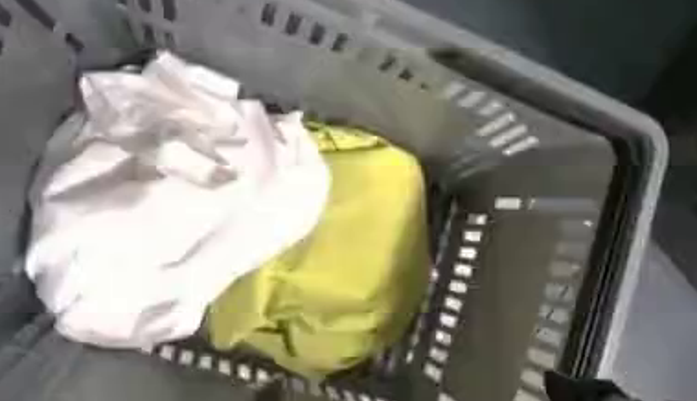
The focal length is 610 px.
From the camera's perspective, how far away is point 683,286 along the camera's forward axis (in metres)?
0.47

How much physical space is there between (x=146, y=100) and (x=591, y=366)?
27.8 cm

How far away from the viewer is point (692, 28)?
0.47m

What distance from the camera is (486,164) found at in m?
0.39

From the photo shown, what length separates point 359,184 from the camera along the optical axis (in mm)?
378

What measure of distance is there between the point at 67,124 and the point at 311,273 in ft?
0.54

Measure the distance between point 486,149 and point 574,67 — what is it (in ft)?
0.47

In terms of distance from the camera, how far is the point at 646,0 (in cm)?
47.1

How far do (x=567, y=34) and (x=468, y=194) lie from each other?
0.15 metres

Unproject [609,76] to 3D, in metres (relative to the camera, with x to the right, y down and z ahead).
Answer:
(0.202, -0.095, 0.461)

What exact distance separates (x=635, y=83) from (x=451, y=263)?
20.7 centimetres

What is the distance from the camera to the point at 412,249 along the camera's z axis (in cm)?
38.7

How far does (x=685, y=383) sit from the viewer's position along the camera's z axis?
1.503 ft

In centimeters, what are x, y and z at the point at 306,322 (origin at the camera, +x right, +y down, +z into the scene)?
(-2.6, 7.7, 38.0)

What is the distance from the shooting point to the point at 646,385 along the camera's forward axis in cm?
45.3

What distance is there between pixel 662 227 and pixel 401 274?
22.2 cm

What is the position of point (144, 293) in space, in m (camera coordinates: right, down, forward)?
(-0.110, 0.051, 0.335)

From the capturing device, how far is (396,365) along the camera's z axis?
0.42 meters
